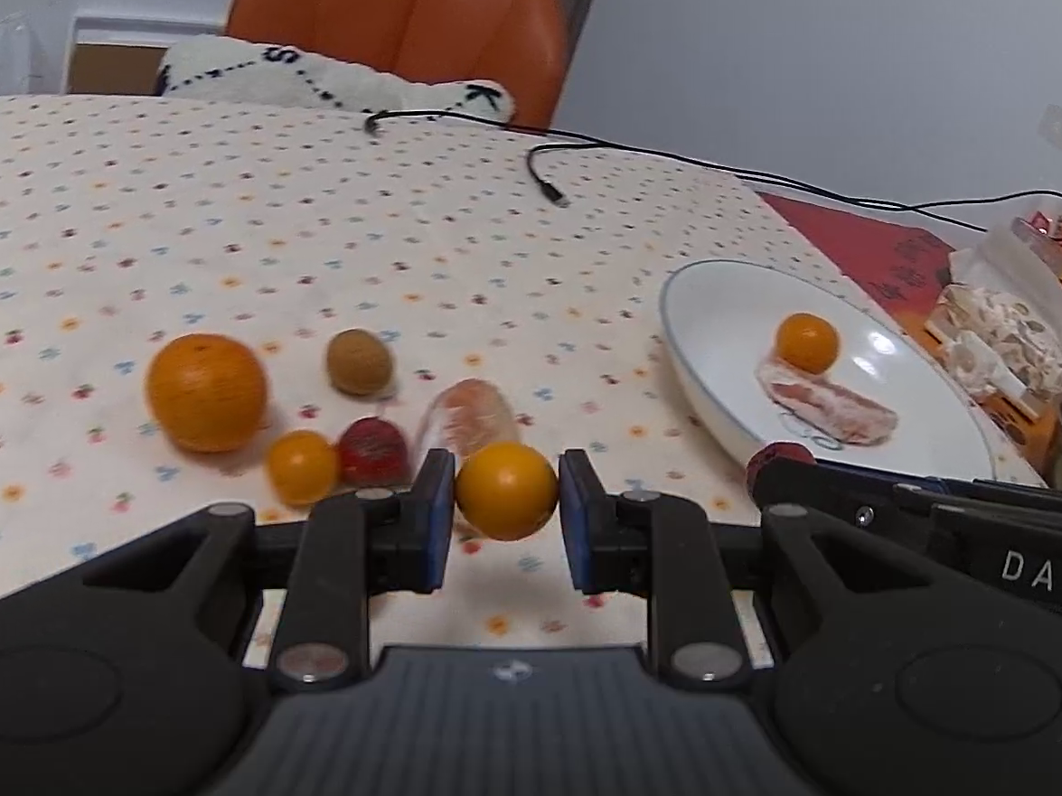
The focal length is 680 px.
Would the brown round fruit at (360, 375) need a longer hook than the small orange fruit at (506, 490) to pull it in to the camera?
Yes.

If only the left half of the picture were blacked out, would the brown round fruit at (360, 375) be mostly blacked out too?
Yes.

